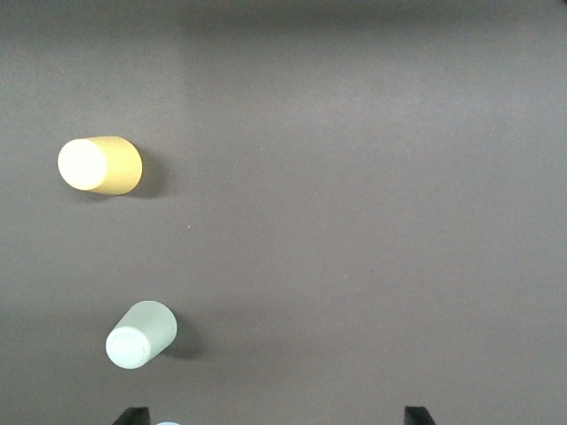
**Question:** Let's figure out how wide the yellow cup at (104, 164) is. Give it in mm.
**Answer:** 65 mm

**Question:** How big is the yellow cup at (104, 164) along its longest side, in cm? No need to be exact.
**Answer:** close to 10 cm

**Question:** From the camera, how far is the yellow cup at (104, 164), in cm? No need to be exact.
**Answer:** Maybe 49 cm.

